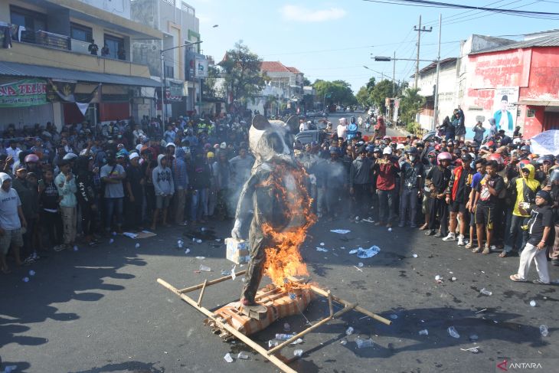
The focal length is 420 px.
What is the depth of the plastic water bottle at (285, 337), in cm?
501.2
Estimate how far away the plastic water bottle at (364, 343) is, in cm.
490.6
